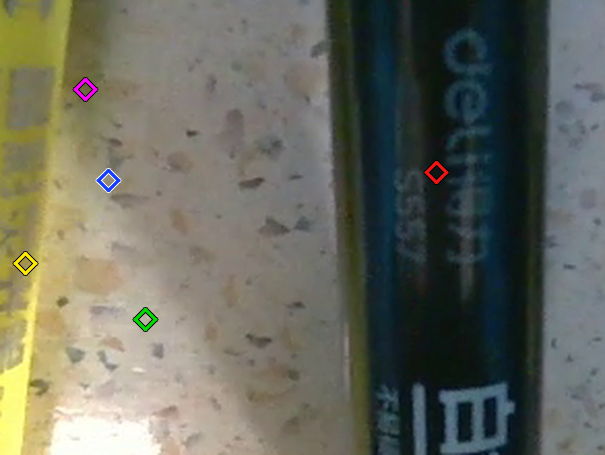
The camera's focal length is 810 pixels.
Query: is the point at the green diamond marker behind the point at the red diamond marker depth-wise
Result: Yes
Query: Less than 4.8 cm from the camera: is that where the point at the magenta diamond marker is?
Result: No
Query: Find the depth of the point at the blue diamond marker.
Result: 7.8 cm
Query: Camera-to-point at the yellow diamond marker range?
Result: 7.2 cm
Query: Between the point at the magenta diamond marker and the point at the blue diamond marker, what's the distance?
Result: 0.8 cm
